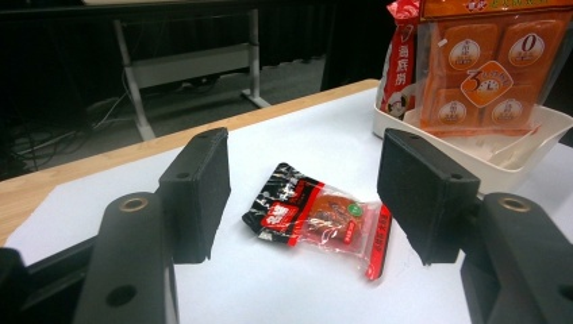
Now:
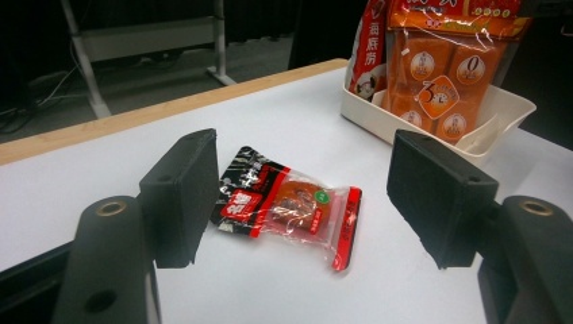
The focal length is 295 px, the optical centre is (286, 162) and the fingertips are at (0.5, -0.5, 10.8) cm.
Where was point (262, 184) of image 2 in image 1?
[299, 197]
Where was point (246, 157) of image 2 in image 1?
[283, 173]
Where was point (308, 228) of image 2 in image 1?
[342, 239]
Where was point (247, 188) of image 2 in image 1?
[285, 201]
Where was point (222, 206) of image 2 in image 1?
[262, 217]
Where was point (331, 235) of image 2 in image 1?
[365, 246]
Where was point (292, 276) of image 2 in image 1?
[327, 283]
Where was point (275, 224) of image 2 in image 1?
[310, 234]
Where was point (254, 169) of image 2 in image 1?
[291, 184]
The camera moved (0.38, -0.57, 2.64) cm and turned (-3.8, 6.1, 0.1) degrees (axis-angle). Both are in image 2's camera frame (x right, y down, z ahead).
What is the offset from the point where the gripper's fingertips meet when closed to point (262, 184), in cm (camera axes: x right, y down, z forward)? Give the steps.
Same point in image 1: (299, 197)
Lens distortion: small
With the camera's turn undone = (299, 197) rotated by (3.8, -6.1, -0.1) degrees = (268, 177)
Shift in y = 177 - 184 = -7 px, too small to triangulate
Depth by eye ~ 33.4 cm
Right of the camera = (x - centre x) * depth / focal length = (262 - 286) * 33.4 / 295 = -2.7 cm
Down from the camera = (y - centre y) * depth / focal length = (184 - 162) * 33.4 / 295 = 2.5 cm
From the fingertips = (right, down, depth) - fingertips = (-2.7, 2.5, 33.4) - (0.5, -0.5, 10.8) = (-3.2, 3.0, 22.6) cm
Is that point where the fingertips would close? no
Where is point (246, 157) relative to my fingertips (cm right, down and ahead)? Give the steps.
Same point in image 1: (283, 173)
Lens distortion: small
With the camera's turn undone = (283, 173) rotated by (3.8, -6.1, -0.1) degrees = (251, 153)
Shift in x = 251 - 246 = 5 px, too small to triangulate
Depth by eye ~ 35.8 cm
Right of the camera = (x - centre x) * depth / focal length = (246 - 286) * 35.8 / 295 = -4.9 cm
Down from the camera = (y - centre y) * depth / focal length = (157 - 162) * 35.8 / 295 = -0.6 cm
From the fingertips = (right, down, depth) - fingertips = (-4.9, -0.6, 35.8) - (0.5, -0.5, 10.8) = (-5.4, -0.1, 25.0) cm
Is that point where the fingertips would close? no
